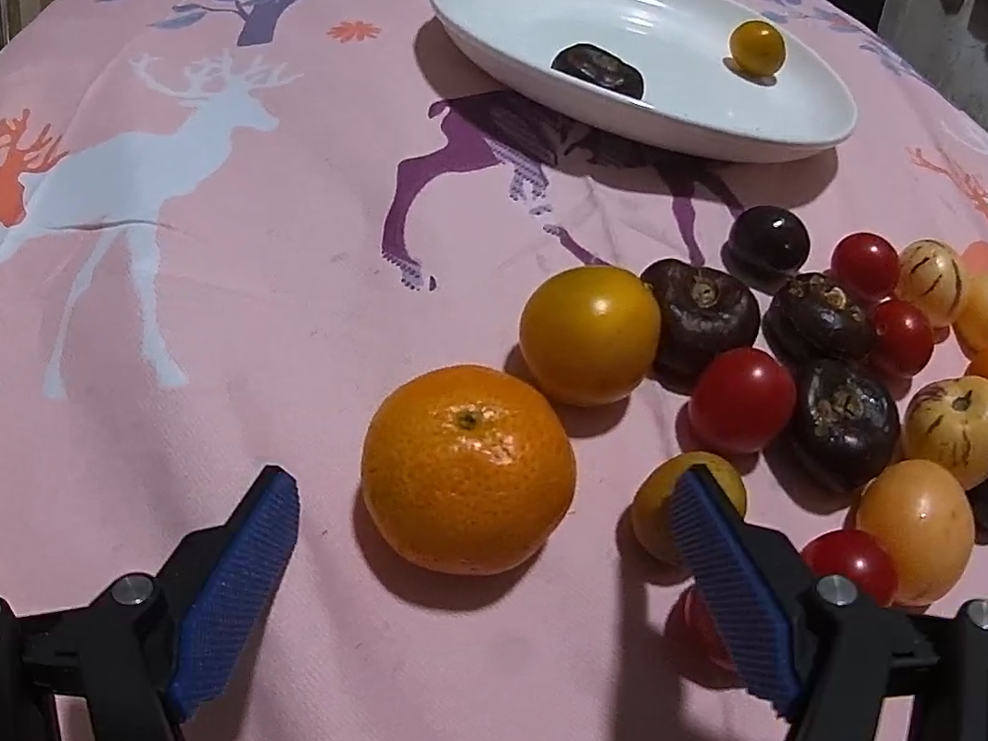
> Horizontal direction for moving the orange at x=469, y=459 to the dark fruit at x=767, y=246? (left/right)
right
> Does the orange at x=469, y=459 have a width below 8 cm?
Yes
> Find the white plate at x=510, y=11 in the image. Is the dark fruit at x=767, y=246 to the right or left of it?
right
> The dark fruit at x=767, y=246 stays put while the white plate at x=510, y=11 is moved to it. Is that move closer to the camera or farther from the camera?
closer
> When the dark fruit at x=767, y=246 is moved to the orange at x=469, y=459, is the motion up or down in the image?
down
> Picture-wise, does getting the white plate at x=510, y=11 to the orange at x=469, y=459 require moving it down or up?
down
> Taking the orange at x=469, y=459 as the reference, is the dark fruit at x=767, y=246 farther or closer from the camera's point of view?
farther
